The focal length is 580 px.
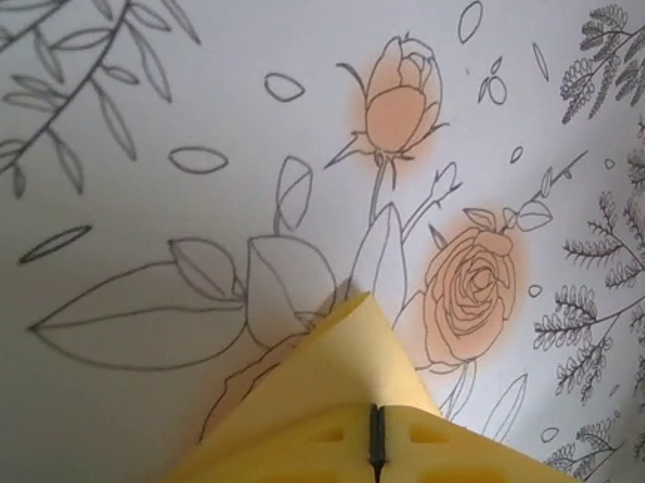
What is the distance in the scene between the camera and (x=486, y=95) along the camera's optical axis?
102 mm

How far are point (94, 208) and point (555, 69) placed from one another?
0.301ft

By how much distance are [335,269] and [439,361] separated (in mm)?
31

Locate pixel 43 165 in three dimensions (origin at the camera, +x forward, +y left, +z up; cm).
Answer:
(6.4, 3.0, 0.8)

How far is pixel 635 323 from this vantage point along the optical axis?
14.9 centimetres

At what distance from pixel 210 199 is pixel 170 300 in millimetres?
14

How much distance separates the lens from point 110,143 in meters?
0.067

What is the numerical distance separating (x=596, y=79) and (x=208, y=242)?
0.095 m

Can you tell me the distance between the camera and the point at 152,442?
7.6cm

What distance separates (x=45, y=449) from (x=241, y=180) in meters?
0.039

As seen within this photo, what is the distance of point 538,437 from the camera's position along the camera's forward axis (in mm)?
129

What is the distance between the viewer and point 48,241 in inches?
2.57

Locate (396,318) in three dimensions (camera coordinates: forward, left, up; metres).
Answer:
(0.097, -0.012, -0.013)

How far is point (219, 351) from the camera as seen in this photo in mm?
79

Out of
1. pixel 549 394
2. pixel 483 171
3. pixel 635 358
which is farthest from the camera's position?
pixel 635 358

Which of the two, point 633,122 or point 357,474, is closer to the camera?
point 357,474

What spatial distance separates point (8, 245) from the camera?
0.207 ft

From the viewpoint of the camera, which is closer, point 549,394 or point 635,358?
point 549,394

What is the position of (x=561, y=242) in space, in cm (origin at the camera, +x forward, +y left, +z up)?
(12.3, -5.2, 0.0)

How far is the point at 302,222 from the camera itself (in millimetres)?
84

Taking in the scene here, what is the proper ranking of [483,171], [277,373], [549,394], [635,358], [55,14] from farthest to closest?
[635,358] → [549,394] → [483,171] → [277,373] → [55,14]

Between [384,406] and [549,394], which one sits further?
[549,394]
